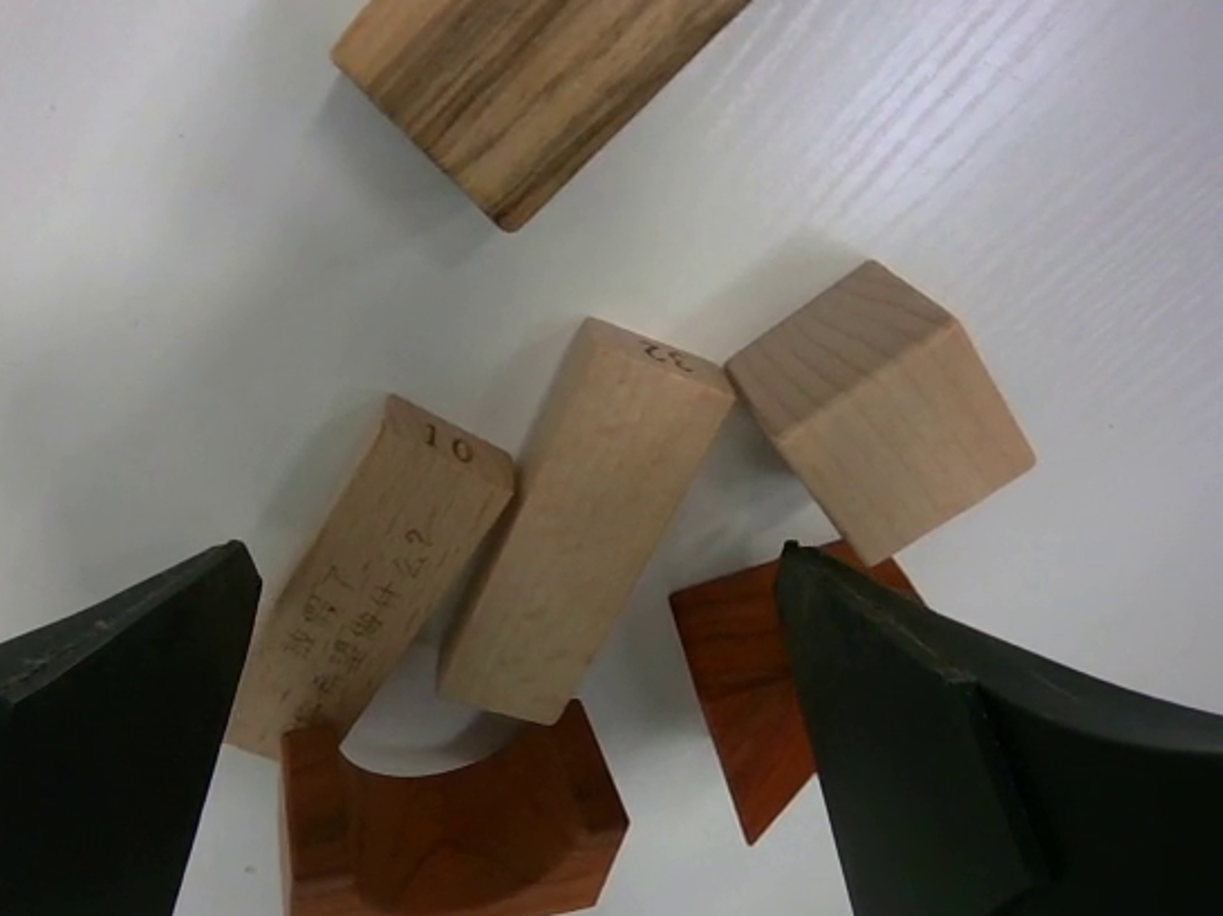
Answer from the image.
Question: If the reddish-brown arch block at column 509, row 838 and the small tan cube at column 872, row 390 swapped places, would the reddish-brown arch block at column 509, row 838 end up farther right in the picture?
Answer: Yes

Question: Slicing the image top to bottom at a point between the small tan cube at column 872, row 390 and the reddish-brown arch block at column 509, row 838, would the small tan cube at column 872, row 390 be in the right or left half?
Answer: Right

